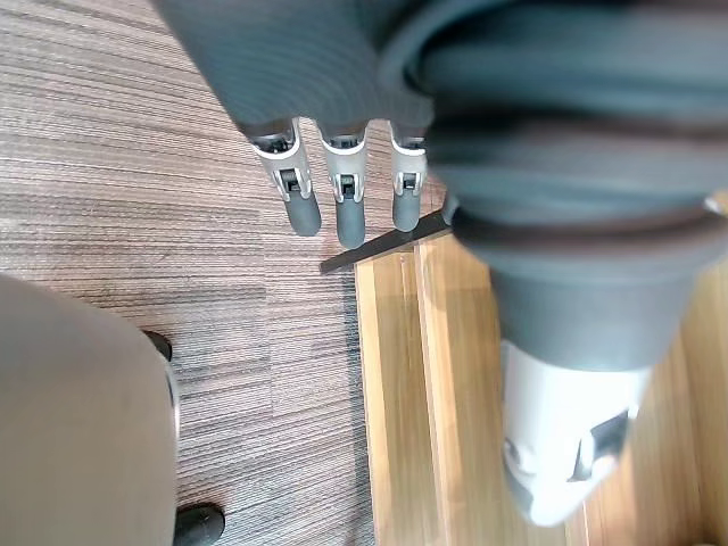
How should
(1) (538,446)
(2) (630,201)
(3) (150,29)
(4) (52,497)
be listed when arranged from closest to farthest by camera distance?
1. (2) (630,201)
2. (1) (538,446)
3. (4) (52,497)
4. (3) (150,29)

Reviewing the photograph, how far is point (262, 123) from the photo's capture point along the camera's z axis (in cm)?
9.3

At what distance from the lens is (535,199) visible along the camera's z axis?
47 millimetres

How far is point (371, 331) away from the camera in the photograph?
1.810 feet

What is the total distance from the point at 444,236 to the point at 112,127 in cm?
49.2

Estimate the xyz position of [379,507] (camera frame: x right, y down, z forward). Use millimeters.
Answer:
(11, 352, 539)

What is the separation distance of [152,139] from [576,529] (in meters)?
0.679

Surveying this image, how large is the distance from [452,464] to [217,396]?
356 mm

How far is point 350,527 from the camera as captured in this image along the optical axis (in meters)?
0.617

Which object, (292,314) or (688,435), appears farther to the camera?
(292,314)

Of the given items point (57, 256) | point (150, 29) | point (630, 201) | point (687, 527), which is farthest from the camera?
point (150, 29)

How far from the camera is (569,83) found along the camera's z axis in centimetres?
4.0

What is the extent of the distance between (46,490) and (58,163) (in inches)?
19.63

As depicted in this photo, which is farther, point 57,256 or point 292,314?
point 292,314

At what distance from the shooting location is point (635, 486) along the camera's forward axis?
10.94 inches

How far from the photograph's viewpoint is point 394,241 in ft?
1.355

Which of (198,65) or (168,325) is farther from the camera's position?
(168,325)

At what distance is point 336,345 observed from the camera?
24.74 inches

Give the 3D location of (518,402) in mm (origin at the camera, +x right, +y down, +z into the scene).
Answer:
(28, 23, 66)

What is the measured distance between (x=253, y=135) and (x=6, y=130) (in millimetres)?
561

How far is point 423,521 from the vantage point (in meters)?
0.559

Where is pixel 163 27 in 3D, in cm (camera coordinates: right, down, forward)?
(-32.5, -39.7, 53.4)

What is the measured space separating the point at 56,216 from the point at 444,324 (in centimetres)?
51.9
